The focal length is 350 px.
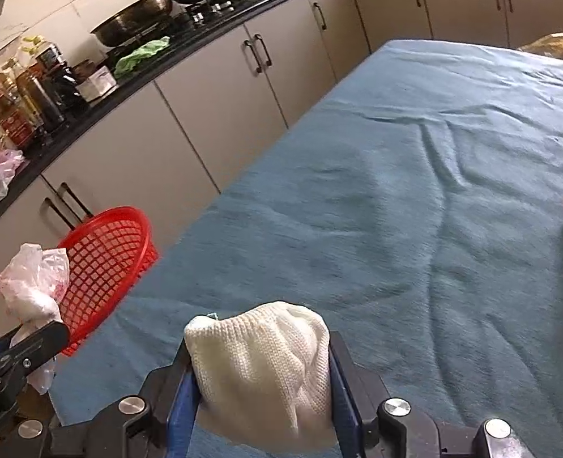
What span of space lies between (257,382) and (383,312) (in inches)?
5.43

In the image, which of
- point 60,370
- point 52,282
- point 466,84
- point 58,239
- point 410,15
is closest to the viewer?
point 52,282

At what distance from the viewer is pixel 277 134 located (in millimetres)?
1258

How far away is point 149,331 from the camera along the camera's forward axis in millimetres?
255

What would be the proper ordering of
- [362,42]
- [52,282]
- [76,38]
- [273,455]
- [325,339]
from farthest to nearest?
[362,42], [76,38], [52,282], [273,455], [325,339]

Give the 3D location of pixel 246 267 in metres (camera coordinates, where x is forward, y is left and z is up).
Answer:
(0.270, 0.027, -0.030)

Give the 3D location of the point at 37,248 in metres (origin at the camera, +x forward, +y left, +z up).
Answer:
(0.195, 0.166, -0.011)

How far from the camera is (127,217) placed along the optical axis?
0.402 meters

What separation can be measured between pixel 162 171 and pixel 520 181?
890 mm

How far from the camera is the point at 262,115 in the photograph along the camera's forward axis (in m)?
1.173

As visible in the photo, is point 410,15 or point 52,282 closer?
point 52,282

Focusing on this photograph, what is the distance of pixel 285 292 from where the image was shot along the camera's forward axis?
24.3 centimetres

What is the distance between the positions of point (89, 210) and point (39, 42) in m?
0.534

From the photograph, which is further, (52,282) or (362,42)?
(362,42)

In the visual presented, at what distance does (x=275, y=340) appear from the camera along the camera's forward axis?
9.7 centimetres

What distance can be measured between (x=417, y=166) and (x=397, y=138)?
0.052 metres

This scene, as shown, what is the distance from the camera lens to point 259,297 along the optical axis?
0.247 m

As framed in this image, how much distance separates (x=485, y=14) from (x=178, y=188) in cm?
139.7

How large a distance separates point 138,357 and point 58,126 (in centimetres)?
77.9

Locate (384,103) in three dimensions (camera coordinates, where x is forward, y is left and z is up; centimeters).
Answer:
(38.3, -12.3, 14.9)

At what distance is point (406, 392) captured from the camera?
0.555 feet

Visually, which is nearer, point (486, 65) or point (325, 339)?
point (325, 339)

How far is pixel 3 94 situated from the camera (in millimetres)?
656
